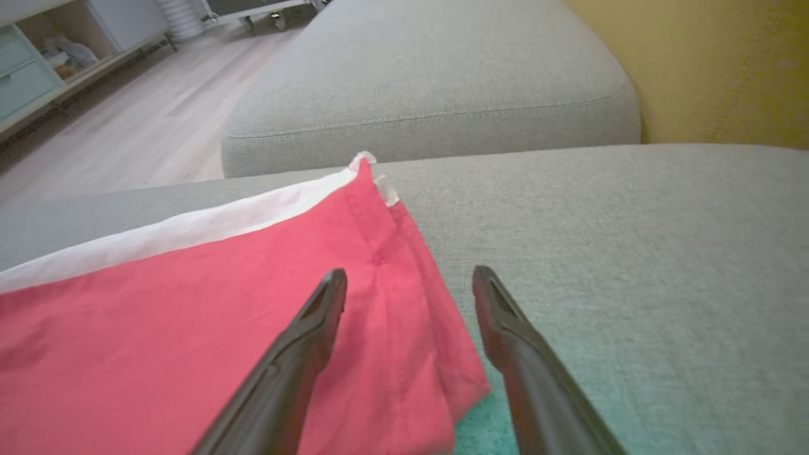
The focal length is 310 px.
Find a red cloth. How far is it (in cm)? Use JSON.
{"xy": [136, 340], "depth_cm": 13.3}
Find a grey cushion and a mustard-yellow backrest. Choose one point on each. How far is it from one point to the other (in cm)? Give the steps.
Grey cushion: at (411, 79), depth ≈ 38.5 cm
Mustard-yellow backrest: at (711, 54), depth ≈ 28.5 cm
Gap in the image plane ≈ 29.2 cm
Depth gap = 38.5 - 28.5 = 10.0 cm
Total distance = √(gap in the image plane² + depth gap²) = √(29.2² + 10.0²) = 30.9 cm
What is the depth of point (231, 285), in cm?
14.4
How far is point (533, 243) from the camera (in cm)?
16.3
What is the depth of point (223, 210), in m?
0.17
